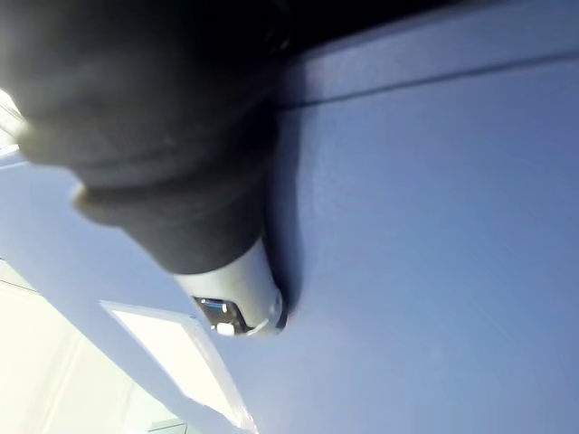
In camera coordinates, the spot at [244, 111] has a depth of 6.3 cm.
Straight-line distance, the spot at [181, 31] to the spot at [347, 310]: 8.9 cm.
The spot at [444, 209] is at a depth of 6.6 cm.
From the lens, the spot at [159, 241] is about 7.6 cm away.
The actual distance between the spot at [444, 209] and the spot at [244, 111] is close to 5.3 cm.
